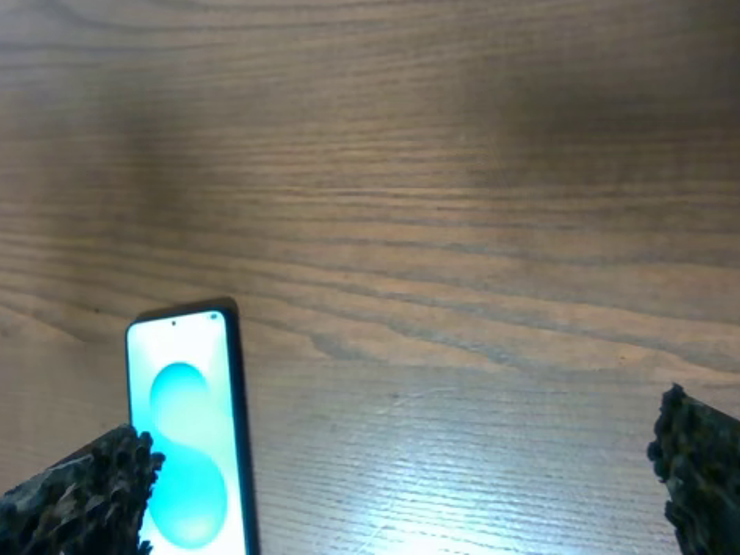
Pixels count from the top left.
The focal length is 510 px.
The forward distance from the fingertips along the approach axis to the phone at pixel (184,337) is 178mm.
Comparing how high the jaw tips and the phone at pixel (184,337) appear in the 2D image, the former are lower.
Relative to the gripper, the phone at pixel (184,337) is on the left.
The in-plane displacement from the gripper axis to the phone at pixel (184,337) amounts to 115mm left and 86mm down.
